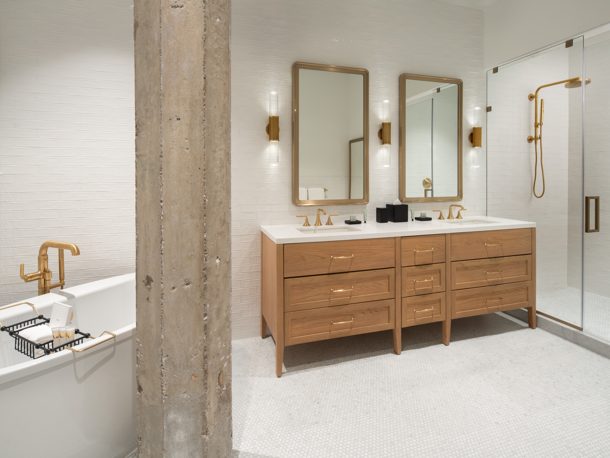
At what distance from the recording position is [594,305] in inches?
103

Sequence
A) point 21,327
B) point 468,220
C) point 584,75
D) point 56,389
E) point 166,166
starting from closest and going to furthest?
point 166,166
point 56,389
point 21,327
point 584,75
point 468,220

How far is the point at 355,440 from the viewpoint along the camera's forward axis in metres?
1.71

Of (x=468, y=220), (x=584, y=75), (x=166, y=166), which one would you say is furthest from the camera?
(x=468, y=220)

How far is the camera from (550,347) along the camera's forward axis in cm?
263

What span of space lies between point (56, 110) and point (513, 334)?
12.3 feet

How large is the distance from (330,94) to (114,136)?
5.38 feet

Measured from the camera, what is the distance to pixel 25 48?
237 centimetres

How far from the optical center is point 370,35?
3.03m

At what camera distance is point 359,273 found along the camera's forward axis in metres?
2.44

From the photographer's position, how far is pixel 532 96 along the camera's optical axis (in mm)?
3020

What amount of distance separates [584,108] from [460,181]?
40.8 inches

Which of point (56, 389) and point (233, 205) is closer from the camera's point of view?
point (56, 389)

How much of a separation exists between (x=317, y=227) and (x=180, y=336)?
1723mm

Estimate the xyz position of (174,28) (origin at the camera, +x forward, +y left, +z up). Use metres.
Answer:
(1.15, 0.41, 0.63)

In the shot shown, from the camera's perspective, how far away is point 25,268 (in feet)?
8.12

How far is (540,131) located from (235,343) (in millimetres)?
3033

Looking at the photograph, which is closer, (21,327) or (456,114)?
(21,327)

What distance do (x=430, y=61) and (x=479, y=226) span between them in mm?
1574

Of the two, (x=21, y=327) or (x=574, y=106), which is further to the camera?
(x=574, y=106)

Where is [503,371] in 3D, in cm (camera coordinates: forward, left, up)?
(231, -127, -91)

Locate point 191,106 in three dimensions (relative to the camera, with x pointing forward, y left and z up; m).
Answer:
(1.17, 0.36, 0.39)

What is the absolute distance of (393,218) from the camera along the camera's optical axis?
3010mm
